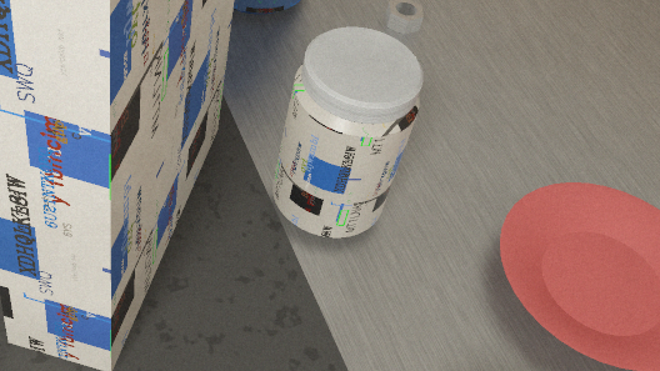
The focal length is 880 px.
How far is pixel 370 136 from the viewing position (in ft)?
1.519

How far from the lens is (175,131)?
43.5 cm

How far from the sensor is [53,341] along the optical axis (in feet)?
1.424

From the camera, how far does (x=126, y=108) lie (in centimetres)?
32.9

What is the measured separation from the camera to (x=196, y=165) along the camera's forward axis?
1.738ft

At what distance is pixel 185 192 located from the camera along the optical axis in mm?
517

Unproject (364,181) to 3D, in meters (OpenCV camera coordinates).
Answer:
(0.019, -0.002, 0.491)

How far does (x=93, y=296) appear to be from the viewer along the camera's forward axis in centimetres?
39.6

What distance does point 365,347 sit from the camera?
0.486m

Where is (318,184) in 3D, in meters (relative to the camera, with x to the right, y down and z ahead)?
(-0.007, -0.001, 0.494)

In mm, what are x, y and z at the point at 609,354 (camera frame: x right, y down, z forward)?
(157, 95, 497)

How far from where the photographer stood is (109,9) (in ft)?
0.904
